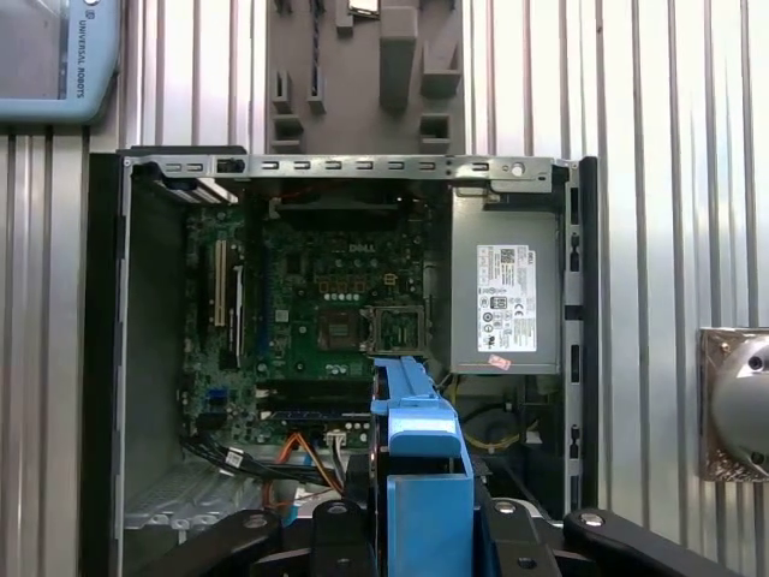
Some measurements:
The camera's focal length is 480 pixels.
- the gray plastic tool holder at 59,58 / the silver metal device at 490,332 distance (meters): 0.508
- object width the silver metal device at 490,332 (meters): 0.077
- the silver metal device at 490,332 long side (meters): 0.115
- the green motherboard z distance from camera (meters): 0.485
